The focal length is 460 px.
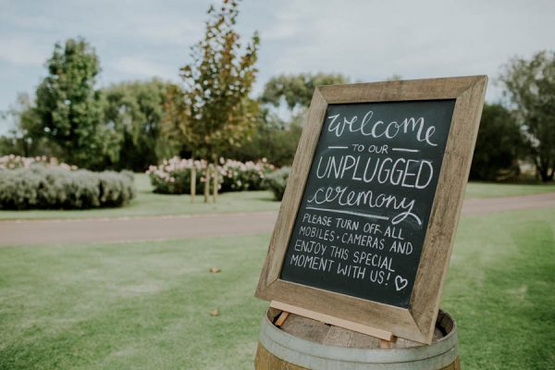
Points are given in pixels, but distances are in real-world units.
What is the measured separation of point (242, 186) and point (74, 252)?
43.2 feet

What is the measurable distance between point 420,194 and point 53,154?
52.9m

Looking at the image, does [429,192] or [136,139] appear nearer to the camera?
[429,192]

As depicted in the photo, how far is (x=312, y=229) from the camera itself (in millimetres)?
2492

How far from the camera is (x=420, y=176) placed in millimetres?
2256

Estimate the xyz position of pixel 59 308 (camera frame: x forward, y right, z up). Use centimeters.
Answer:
(477, -225, -127)

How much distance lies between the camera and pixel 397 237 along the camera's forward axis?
221 cm

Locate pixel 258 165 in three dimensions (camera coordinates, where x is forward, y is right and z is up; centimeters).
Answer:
(2097, -86, 90)

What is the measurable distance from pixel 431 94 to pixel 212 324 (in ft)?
9.92

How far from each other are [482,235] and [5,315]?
8.28m

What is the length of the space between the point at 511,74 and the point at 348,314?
36645mm

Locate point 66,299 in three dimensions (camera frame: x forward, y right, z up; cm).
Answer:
(505, -231, -125)

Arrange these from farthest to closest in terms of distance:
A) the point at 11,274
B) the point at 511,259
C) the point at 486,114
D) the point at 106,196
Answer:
the point at 486,114, the point at 106,196, the point at 511,259, the point at 11,274

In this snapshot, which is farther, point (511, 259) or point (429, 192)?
point (511, 259)

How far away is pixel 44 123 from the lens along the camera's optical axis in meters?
35.3

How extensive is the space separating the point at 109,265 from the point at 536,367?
5.36m

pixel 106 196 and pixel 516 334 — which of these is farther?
pixel 106 196

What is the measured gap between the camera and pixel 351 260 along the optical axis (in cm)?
230

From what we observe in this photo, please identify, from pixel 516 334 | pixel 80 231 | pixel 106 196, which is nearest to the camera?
pixel 516 334

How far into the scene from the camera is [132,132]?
42.0 metres

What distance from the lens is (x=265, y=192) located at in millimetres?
19797

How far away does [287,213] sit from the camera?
101 inches

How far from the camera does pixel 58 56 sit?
3488cm
